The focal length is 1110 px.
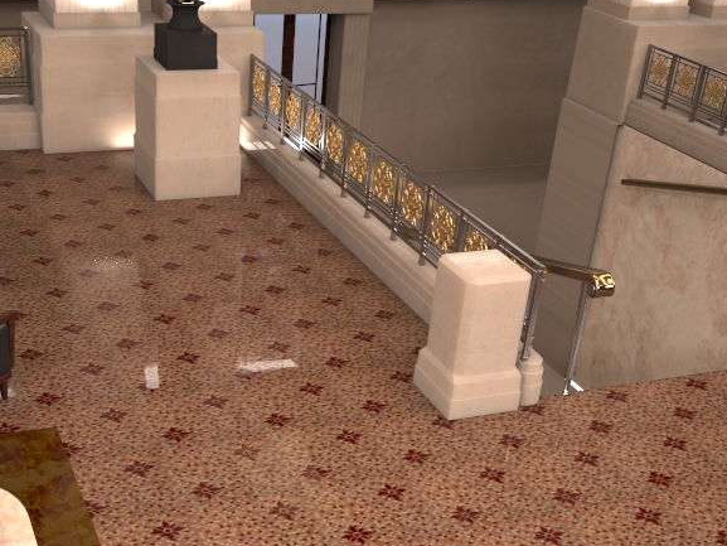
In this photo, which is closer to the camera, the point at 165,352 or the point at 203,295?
the point at 165,352

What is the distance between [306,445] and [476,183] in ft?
47.0

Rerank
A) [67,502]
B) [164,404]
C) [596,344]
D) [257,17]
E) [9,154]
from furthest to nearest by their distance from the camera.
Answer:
[257,17], [596,344], [9,154], [164,404], [67,502]

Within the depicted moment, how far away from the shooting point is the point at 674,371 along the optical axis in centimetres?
1151

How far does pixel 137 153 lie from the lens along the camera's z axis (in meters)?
9.27

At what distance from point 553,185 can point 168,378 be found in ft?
25.7

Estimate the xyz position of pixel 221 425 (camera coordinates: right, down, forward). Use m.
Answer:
(-0.75, 0.80, 5.82)

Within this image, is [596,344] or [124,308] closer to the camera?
[124,308]

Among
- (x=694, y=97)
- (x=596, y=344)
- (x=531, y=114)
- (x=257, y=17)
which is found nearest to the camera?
(x=694, y=97)

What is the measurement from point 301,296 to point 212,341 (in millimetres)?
903

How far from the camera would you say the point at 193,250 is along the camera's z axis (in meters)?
8.02

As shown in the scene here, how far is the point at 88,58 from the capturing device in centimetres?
962

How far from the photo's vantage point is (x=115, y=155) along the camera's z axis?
32.2 ft

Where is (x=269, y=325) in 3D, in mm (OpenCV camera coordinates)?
(-592, 330, 6983)

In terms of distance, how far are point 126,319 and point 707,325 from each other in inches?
250

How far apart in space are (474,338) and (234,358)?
1472 mm

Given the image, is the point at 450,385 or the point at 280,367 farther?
the point at 280,367

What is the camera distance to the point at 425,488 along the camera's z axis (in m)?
5.44

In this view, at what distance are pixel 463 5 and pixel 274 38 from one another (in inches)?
131

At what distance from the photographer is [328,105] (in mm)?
18614

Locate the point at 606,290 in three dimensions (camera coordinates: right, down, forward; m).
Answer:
(1.30, 0.10, 6.07)

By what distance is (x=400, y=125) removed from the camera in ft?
64.0

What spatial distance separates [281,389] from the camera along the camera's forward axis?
6246 millimetres
